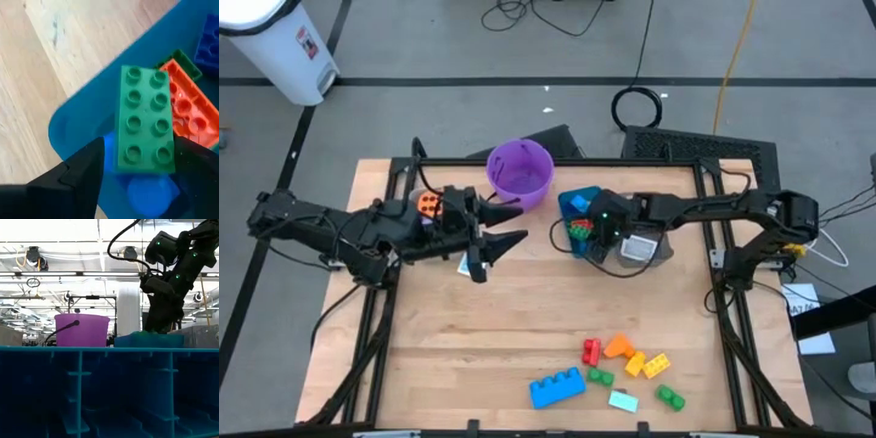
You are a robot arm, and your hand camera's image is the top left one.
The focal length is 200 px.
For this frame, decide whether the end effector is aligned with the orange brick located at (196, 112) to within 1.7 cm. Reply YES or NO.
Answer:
NO
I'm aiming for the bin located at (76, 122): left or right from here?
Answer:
left
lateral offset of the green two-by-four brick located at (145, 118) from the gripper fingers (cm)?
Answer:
0.4 cm to the right
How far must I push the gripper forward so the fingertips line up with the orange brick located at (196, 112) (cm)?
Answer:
approx. 3.1 cm
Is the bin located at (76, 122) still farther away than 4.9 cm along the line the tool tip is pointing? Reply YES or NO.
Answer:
NO
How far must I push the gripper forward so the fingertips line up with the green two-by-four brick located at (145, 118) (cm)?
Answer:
approx. 0.6 cm
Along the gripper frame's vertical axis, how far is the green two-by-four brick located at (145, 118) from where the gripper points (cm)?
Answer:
1.2 cm up
